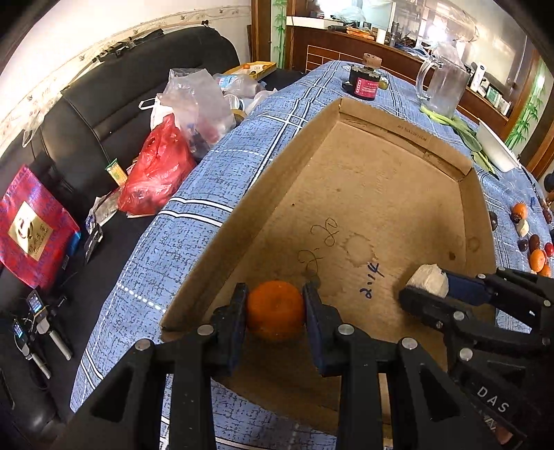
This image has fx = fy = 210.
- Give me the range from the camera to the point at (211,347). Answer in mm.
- 72 millimeters.
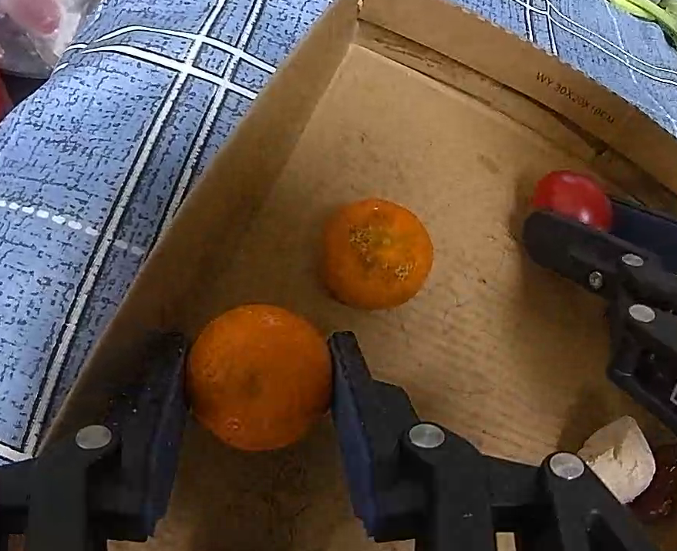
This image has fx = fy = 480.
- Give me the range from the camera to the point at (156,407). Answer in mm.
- 82 millimeters.
